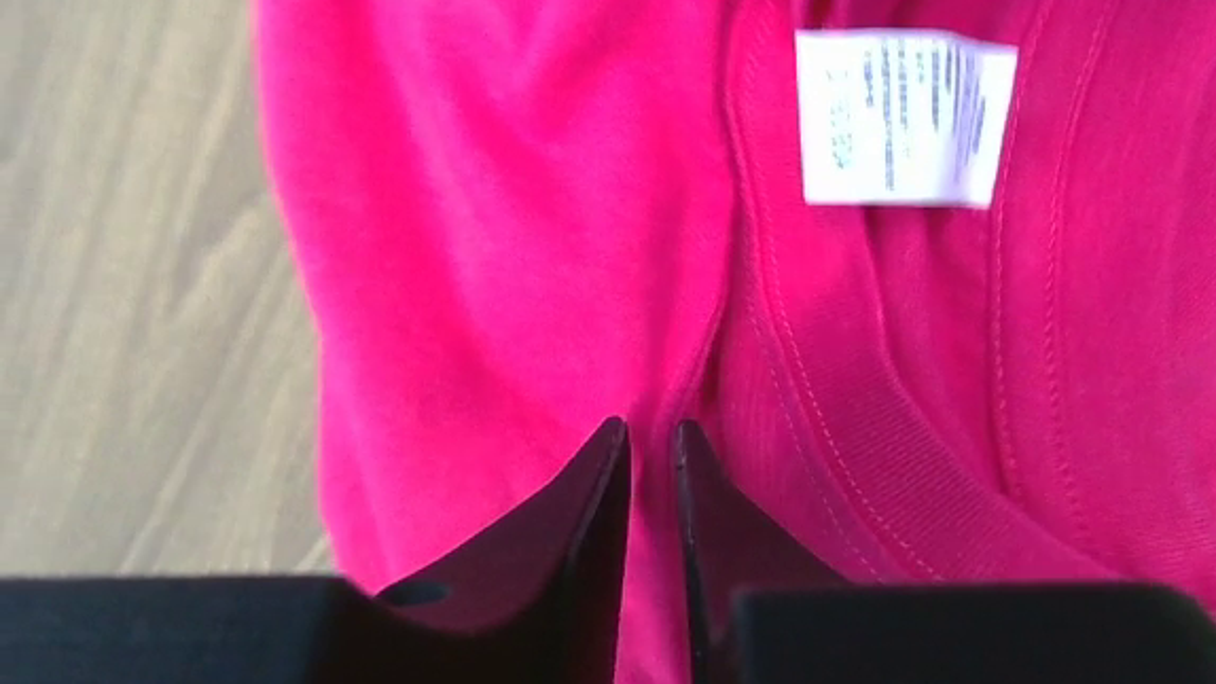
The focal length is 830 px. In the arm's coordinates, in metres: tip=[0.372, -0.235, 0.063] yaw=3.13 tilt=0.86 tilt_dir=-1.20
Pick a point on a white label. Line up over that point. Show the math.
White label: pixel (905, 119)
Going straight down, the gripper lands at: (648, 438)
Error right in the picture ≈ 0.045 m
Error up in the picture ≈ 0.053 m
Picture right, in the arm's axes = (cos(yaw), sin(yaw)) = (cos(3.13), sin(3.13)) = (-1.000, 0.012)
Picture up, in the arm's axes = (-sin(yaw), cos(yaw)) = (-0.012, -1.000)
Move = error right × picture right + error up × picture up = 0.045 × (-1.000, 0.012) + 0.053 × (-0.012, -1.000) = (-0.046, -0.052) m
Goal = tip + move = (0.372, -0.235) + (-0.046, -0.052) = (0.326, -0.287) m
Distance to move = √((-0.046)² + (-0.052)²) = 0.069 m
Already lined up (within 0.02 m)? 0.069 ≥ 0.02, so no
